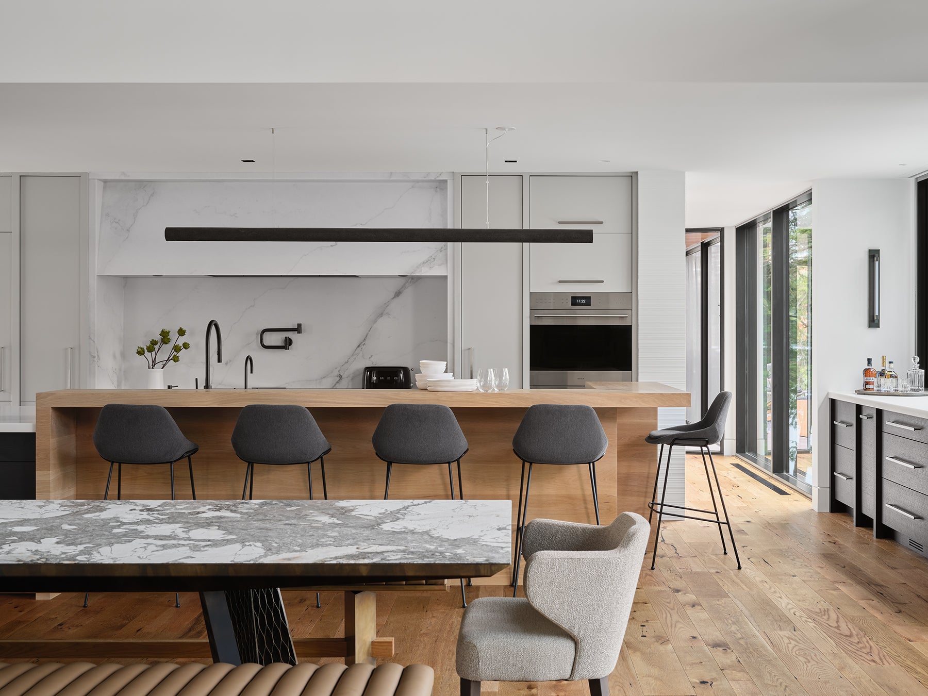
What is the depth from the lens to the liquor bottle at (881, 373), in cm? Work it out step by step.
Edges: (882, 355), (882, 391)
Physical size across the view ≈ 25.0 cm
Size in pixels = 391 - 355 = 36 px
Focal length ≈ 730 px
Distance = focal length × physical size / size in pixels = 730 × 25.0 / 36 = 506.9 cm
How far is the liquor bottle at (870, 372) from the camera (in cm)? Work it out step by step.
Edges: (871, 358), (868, 391)
Physical size across the view ≈ 22.6 cm
Size in pixels = √((871 - 868)² + (391 - 358)²) = 33 px
Distance = focal length × physical size / size in pixels = 730 × 22.6 / 33 = 499.9 cm
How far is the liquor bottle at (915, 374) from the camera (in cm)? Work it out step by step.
Edges: (915, 355), (915, 392)
Physical size across the view ≈ 24.7 cm
Size in pixels = 392 - 355 = 37 px
Distance = focal length × physical size / size in pixels = 730 × 24.7 / 37 = 487.3 cm
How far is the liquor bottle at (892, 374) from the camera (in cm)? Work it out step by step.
Edges: (891, 360), (891, 392)
Physical size across the view ≈ 21.5 cm
Size in pixels = 392 - 360 = 32 px
Distance = focal length × physical size / size in pixels = 730 × 21.5 / 32 = 490.5 cm
